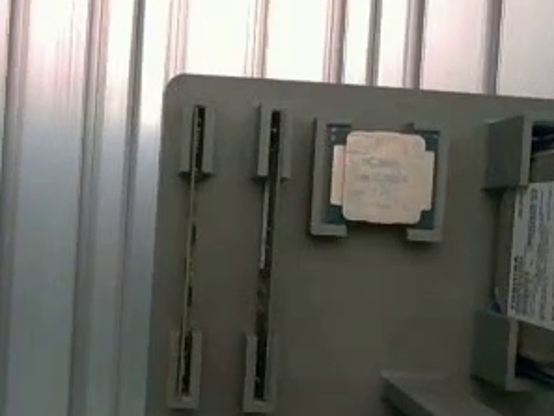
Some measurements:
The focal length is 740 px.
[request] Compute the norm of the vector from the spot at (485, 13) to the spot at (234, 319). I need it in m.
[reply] ~0.202 metres.
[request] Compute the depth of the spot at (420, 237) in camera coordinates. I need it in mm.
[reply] ~364 millimetres.
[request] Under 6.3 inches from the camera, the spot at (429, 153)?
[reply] No.
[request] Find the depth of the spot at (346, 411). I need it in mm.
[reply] ~367 millimetres.
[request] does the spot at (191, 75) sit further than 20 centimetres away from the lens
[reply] Yes.
